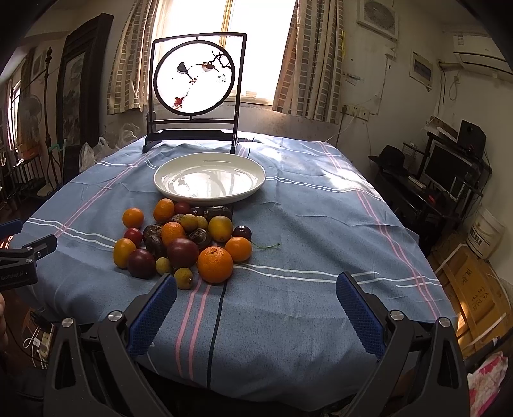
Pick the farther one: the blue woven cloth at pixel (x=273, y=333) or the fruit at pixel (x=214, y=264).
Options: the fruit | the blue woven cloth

the fruit

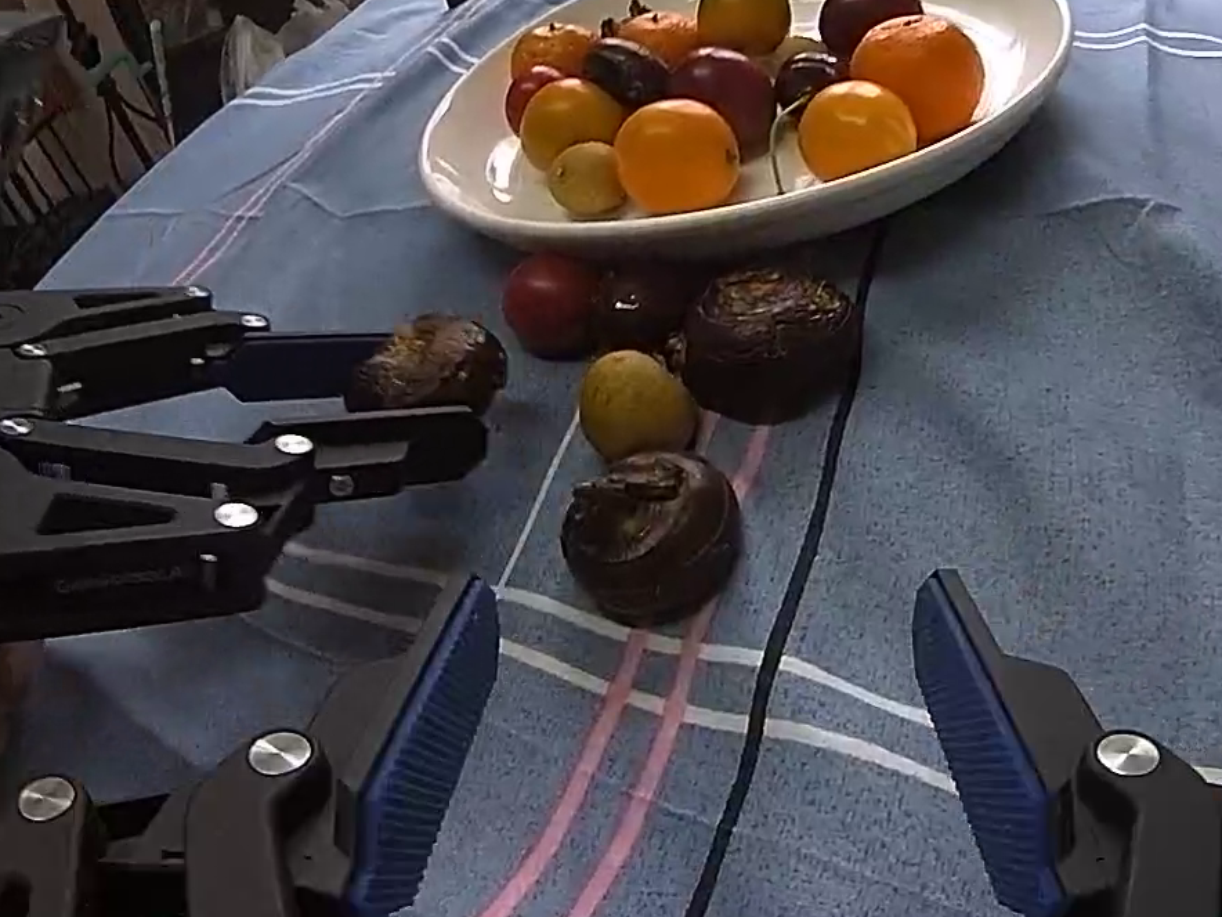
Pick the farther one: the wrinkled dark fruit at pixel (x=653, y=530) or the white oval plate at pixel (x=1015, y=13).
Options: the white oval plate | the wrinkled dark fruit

the white oval plate

